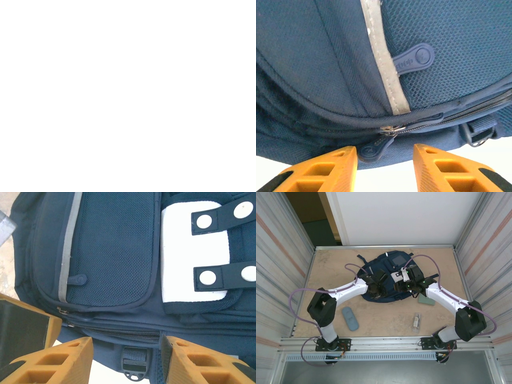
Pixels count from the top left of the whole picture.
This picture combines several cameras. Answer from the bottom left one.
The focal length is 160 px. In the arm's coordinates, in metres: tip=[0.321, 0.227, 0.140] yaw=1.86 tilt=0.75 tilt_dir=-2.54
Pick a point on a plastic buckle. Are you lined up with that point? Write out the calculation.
Plastic buckle: at (132, 366)
Spot straight below the gripper: (148, 335)
Error right in the picture ≈ -0.021 m
Error up in the picture ≈ -0.032 m
Picture right, in the arm's axes = (cos(yaw), sin(yaw)) = (cos(1.86), sin(1.86)) = (-0.285, 0.958)
Picture up, in the arm's axes = (-sin(yaw), cos(yaw)) = (-0.958, -0.285)
Move = error right × picture right + error up × picture up = -0.021 × (-0.285, 0.958) + (-0.032) × (-0.958, -0.285) = (0.037, -0.011) m
New position = tip + move = (0.321, 0.227) + (0.037, -0.011) = (0.358, 0.216) m
Length of the move = √(0.037² + (-0.011)²) = 0.039 m
Lined up (within 0.02 m)? 0.039 ≥ 0.02, so no
